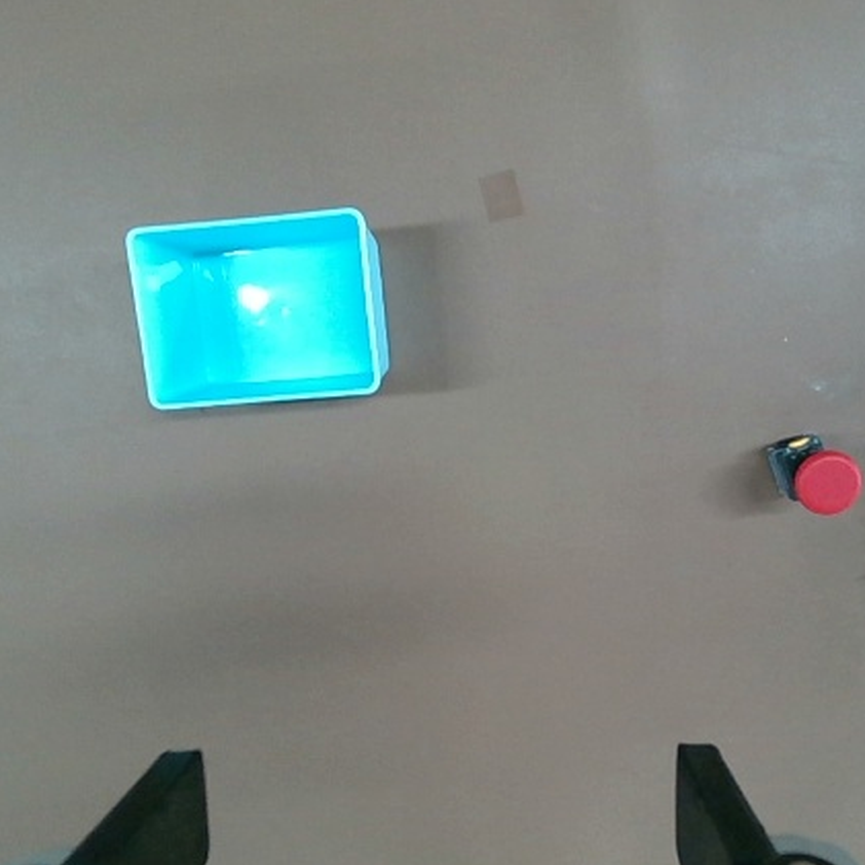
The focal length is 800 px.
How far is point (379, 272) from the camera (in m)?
0.52
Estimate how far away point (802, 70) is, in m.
0.50
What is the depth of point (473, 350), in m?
0.54
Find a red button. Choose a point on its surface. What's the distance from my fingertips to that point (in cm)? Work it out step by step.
Where the fingertips would meet: at (445, 766), depth ≈ 16.4 cm
Red button: at (829, 477), depth ≈ 46.9 cm
Ahead = object depth − fingertip depth = 46.9 − 16.4 = 30.5 cm
Right of the fingertips ≈ 20.7 cm
Down from the fingertips ≈ -5.5 cm
Straight-line distance = √(ahead² + right² + down²) = √(30.5² + 20.7² + (-5.5)²) = 37.3 cm
